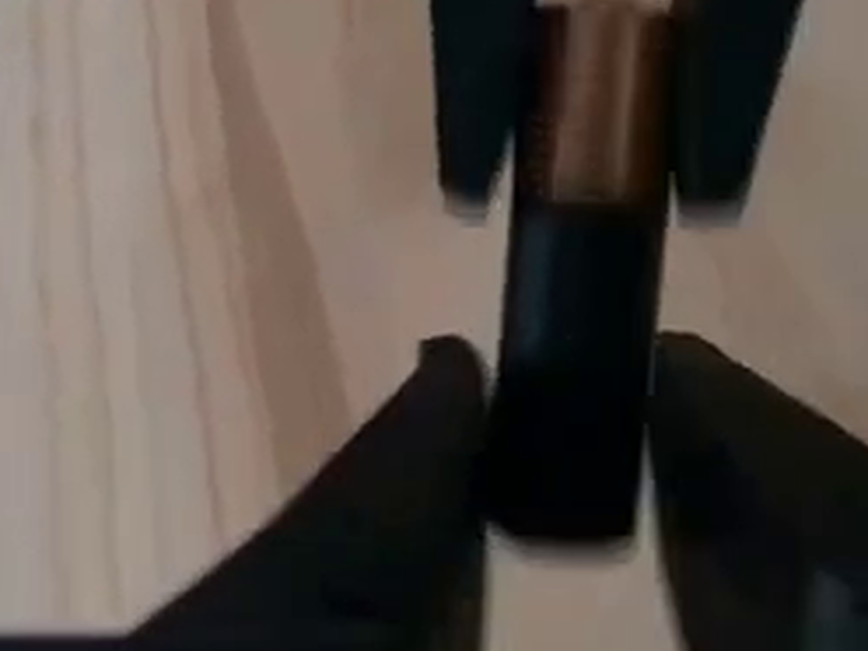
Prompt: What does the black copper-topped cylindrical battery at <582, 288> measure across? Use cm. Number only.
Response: 1.3

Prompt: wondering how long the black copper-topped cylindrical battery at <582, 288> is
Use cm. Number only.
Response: 4.6

